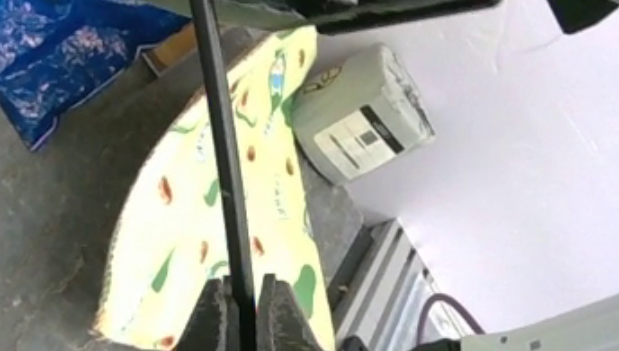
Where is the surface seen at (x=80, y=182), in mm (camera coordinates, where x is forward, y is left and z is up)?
(530, 160, -5)

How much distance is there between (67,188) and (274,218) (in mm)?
210

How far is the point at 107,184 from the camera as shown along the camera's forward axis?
21.63 inches

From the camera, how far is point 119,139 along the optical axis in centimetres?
57.9

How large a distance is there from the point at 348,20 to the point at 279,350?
0.087m

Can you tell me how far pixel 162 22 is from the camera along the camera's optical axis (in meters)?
0.548

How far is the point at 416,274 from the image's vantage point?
89.8cm

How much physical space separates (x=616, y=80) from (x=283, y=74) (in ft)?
1.069

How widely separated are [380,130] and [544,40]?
7.10 inches

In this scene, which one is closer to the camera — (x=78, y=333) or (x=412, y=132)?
(x=78, y=333)

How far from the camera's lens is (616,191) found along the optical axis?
0.816m

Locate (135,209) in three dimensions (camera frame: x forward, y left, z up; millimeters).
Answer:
(433, 98, -19)

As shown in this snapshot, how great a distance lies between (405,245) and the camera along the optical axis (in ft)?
2.956

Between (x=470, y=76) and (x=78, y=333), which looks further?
(x=470, y=76)

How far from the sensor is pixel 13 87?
494 millimetres

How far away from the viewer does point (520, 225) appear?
34.04 inches

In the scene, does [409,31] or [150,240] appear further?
[409,31]

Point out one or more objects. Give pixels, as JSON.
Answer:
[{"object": "thin black pole", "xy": [215, 105]}]
